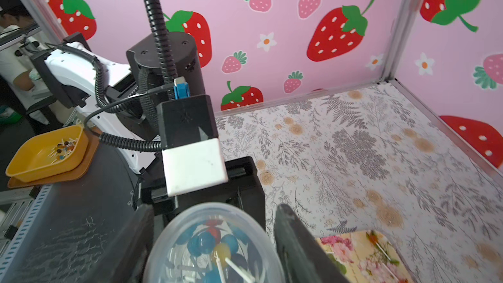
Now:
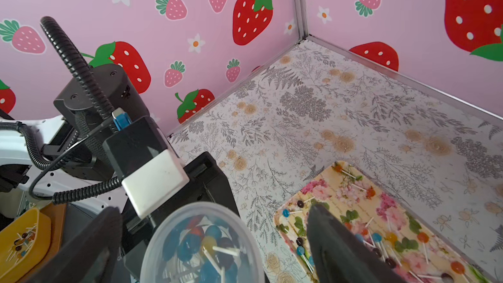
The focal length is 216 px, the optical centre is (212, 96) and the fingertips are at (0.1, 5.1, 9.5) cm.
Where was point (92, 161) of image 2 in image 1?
[141, 118]
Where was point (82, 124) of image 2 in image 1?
[143, 80]
